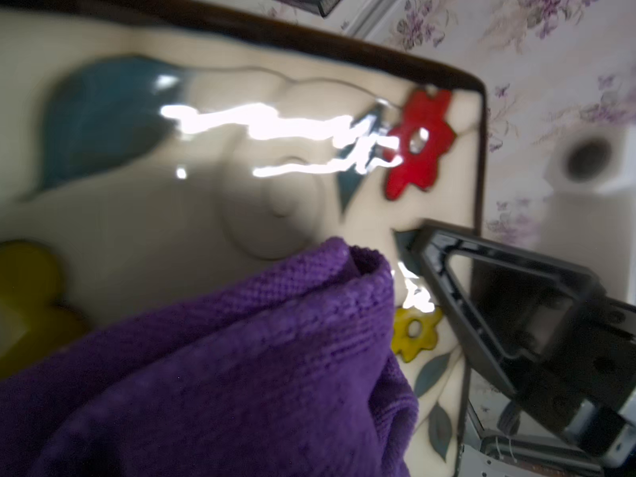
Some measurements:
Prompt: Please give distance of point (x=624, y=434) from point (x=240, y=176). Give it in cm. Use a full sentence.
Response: The actual distance between point (x=624, y=434) and point (x=240, y=176) is close to 16.8 cm.

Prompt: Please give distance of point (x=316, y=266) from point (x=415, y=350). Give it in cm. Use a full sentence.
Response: The actual distance between point (x=316, y=266) and point (x=415, y=350) is close to 9.0 cm.

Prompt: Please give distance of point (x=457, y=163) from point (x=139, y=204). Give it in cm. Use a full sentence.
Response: The actual distance between point (x=457, y=163) and point (x=139, y=204) is close to 12.2 cm.

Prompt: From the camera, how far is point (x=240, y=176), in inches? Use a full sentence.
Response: The range from the camera to point (x=240, y=176) is 3.0 in.

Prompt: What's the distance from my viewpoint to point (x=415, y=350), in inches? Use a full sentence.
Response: In camera coordinates, point (x=415, y=350) has a depth of 5.0 in.

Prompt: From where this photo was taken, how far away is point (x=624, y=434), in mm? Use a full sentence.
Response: Point (x=624, y=434) has a depth from the camera of 103 mm.

